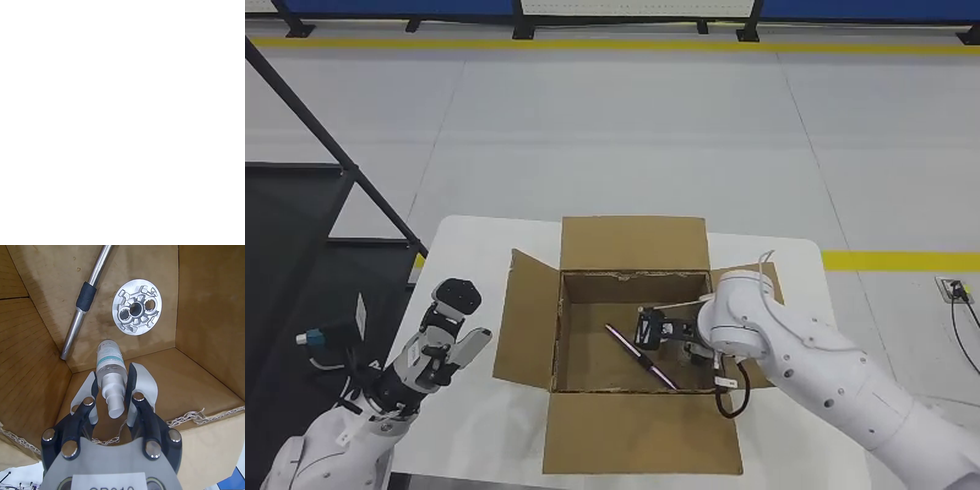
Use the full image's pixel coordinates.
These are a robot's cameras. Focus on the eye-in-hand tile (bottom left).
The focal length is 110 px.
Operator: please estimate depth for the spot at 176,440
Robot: 67 millimeters.
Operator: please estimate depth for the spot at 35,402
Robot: 133 millimeters.
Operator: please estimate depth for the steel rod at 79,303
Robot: 165 millimeters.
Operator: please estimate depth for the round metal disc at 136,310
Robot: 195 millimeters.
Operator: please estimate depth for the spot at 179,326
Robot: 216 millimeters.
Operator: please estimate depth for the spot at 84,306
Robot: 168 millimeters.
